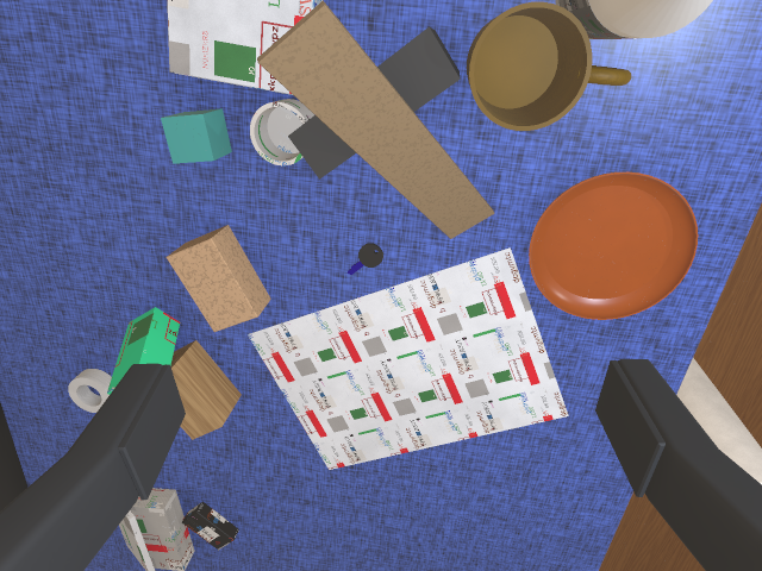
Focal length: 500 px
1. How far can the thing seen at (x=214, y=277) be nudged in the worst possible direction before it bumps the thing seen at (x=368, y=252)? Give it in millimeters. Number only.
91
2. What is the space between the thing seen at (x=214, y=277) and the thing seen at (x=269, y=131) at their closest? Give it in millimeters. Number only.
92
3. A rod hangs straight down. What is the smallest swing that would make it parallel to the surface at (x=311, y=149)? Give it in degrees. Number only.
90
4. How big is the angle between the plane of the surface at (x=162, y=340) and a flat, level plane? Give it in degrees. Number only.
90
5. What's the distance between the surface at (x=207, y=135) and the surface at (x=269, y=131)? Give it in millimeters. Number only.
55
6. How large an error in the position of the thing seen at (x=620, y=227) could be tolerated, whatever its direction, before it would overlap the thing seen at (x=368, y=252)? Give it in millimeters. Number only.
136
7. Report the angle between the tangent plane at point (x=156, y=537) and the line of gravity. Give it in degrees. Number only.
90
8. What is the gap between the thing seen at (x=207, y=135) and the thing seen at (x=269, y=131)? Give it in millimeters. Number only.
35
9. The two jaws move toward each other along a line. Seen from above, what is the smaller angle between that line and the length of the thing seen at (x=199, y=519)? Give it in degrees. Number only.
48
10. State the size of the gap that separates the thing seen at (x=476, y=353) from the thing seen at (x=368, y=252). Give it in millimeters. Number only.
27
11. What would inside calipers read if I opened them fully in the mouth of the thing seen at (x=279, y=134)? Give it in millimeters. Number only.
44
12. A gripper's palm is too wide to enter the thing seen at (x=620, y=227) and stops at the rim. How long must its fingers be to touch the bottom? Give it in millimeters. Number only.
14
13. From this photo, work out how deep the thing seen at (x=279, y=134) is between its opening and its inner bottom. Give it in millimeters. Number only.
31
